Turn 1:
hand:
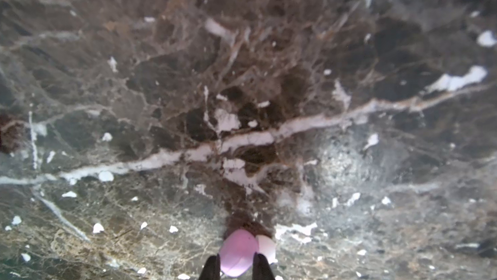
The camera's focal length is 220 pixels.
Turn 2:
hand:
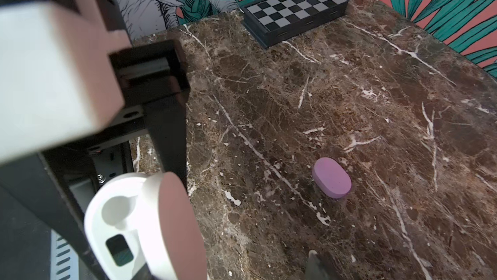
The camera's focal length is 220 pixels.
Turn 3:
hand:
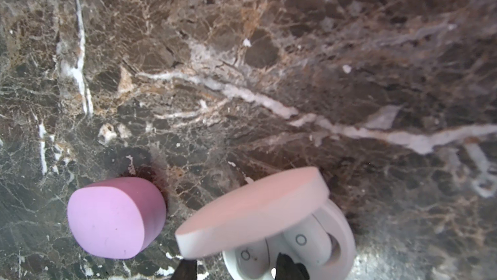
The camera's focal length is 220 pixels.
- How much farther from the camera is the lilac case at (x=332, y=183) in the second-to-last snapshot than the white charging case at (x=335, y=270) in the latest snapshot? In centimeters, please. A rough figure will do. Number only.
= 23
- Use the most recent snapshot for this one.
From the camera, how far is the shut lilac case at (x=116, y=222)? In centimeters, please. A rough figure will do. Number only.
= 12
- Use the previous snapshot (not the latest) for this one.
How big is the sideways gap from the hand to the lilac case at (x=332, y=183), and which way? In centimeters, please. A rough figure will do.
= 15 right
